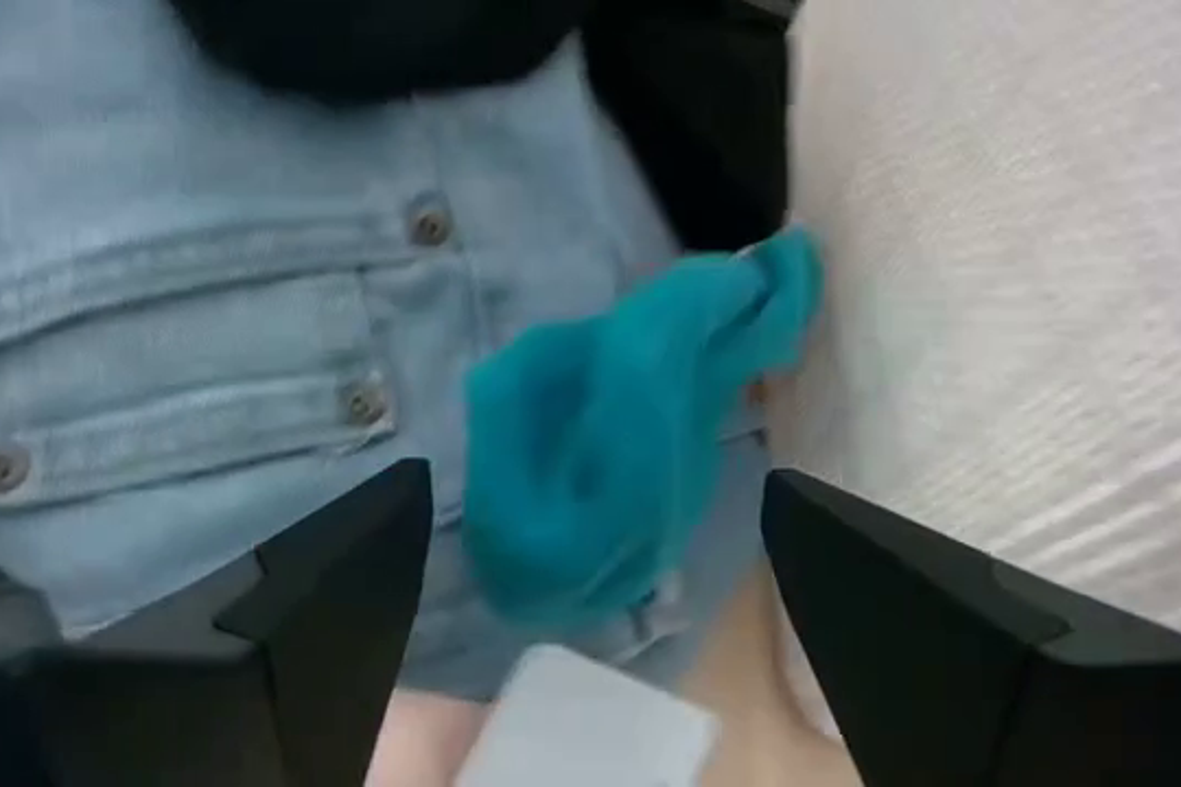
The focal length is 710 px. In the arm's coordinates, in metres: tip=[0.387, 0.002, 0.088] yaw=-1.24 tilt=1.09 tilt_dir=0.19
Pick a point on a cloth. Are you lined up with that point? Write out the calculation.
Cloth: at (606, 394)
Spot straight below the gripper: (524, 620)
Error right in the picture: about 0.006 m
Error up in the picture: about 0.029 m
Picture right, in the arm's axes = (cos(yaw), sin(yaw)) = (cos(-1.24), sin(-1.24)) = (0.325, -0.946)
Picture up, in the arm's axes = (-sin(yaw), cos(yaw)) = (0.946, 0.325)
Move = error right * picture right + error up * picture up = 0.006 * (0.325, -0.946) + 0.029 * (0.946, 0.325) = (0.029, 0.004) m
Target = tip + move = (0.387, 0.002) + (0.029, 0.004) = (0.416, 0.006) m
Distance to move = sqrt(0.029^2 + 0.004^2) = 0.029 m
Lined up (within 0.02 m)? 0.029 >= 0.02, so no
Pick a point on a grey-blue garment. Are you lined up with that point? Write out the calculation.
Grey-blue garment: at (165, 324)
Spot straight below the gripper: (524, 620)
Error right in the picture: about -0.081 m
Error up in the picture: about 0.050 m
Picture right, in the arm's axes = (cos(yaw), sin(yaw)) = (cos(-1.24), sin(-1.24)) = (0.325, -0.946)
Picture up, in the arm's axes = (-sin(yaw), cos(yaw)) = (0.946, 0.325)
Move = error right * picture right + error up * picture up = -0.081 * (0.325, -0.946) + 0.050 * (0.946, 0.325) = (0.021, 0.093) m
Target = tip + move = (0.387, 0.002) + (0.021, 0.093) = (0.408, 0.095) m
Distance to move = sqrt(0.021^2 + 0.093^2) = 0.095 m
Lined up (within 0.02 m)? 0.095 >= 0.02, so no
